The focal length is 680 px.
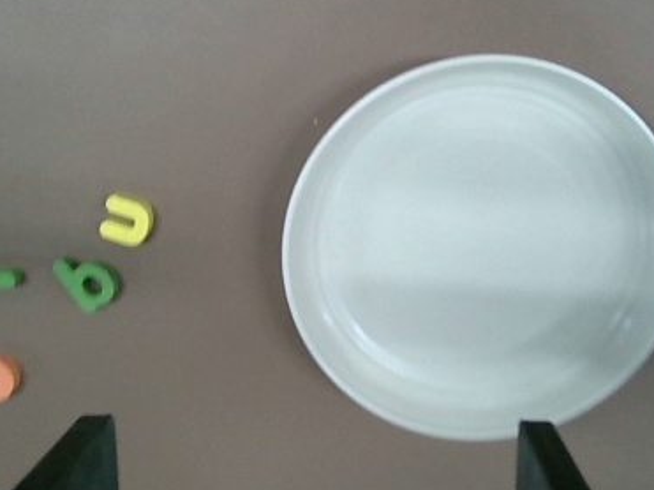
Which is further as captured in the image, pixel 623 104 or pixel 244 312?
pixel 244 312

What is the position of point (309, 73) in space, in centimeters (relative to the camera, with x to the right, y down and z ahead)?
(-0.9, -8.5, 33.4)

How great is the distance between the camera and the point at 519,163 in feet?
1.10

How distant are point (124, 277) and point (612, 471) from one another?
29.4 cm

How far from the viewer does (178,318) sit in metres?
0.38

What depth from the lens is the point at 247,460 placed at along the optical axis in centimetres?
40.6

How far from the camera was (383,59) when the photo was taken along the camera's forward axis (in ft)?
1.08

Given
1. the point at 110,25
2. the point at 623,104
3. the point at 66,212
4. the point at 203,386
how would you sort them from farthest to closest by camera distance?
the point at 203,386, the point at 66,212, the point at 110,25, the point at 623,104

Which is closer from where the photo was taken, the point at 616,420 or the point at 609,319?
the point at 609,319

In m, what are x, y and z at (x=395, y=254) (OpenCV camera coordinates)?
(0.036, 0.005, 0.355)

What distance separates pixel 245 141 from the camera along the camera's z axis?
1.139ft

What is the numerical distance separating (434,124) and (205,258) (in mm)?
140

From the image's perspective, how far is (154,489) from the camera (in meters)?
0.42

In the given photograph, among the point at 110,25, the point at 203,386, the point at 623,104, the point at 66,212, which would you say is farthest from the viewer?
the point at 203,386

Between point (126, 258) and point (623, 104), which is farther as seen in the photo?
point (126, 258)

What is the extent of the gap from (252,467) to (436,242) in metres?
0.17

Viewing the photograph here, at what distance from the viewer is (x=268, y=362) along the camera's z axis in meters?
0.39

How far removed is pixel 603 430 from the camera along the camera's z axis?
0.38m

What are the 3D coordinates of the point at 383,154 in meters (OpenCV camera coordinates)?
(0.028, -0.046, 0.338)

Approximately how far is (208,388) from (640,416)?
24.2 cm

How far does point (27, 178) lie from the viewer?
362 millimetres

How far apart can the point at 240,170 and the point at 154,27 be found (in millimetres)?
82

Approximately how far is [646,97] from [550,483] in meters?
0.26
